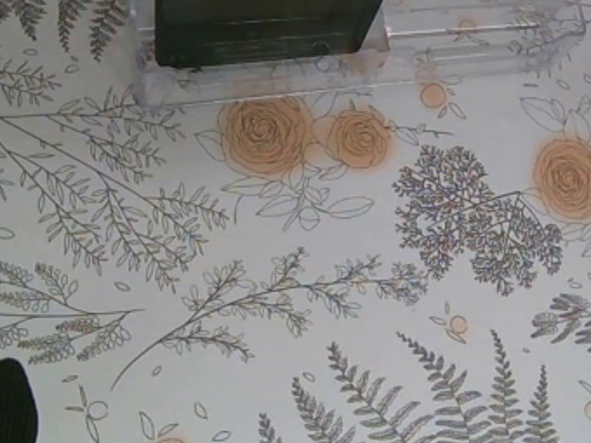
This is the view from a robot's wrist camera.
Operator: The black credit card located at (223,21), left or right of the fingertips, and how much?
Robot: Left 0.049 m.
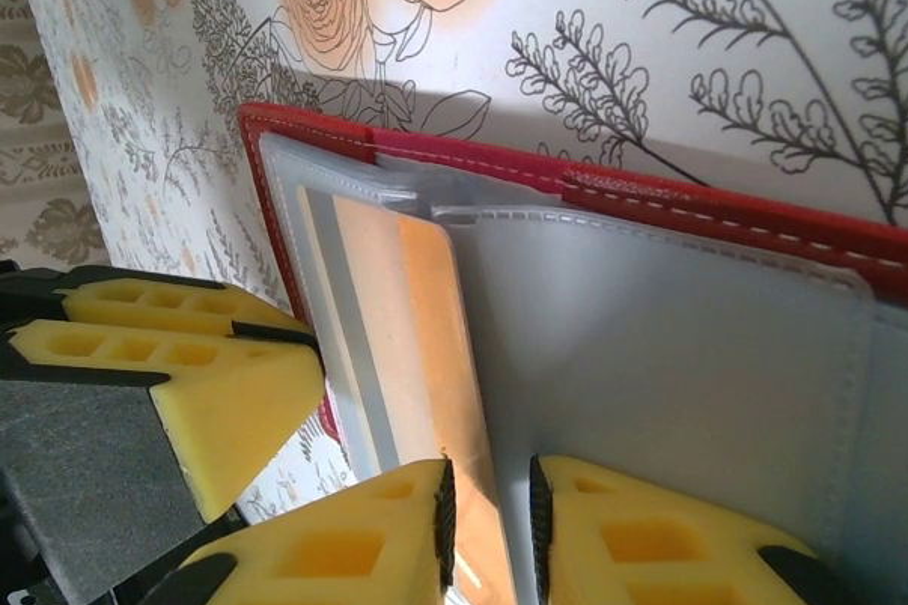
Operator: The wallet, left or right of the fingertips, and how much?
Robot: Right 0.027 m.
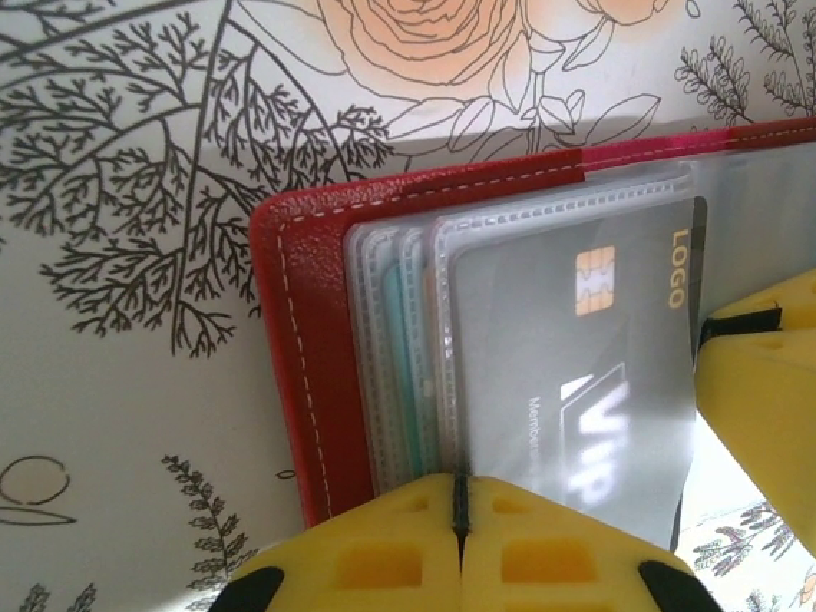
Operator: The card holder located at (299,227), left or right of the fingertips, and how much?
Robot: Left 0.022 m.
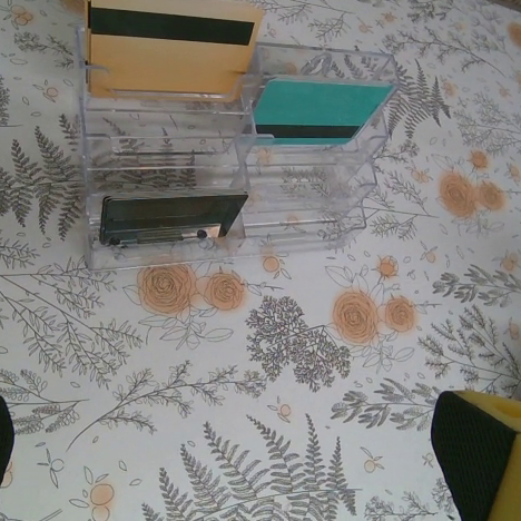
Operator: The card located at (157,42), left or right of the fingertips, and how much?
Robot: Left 0.031 m.
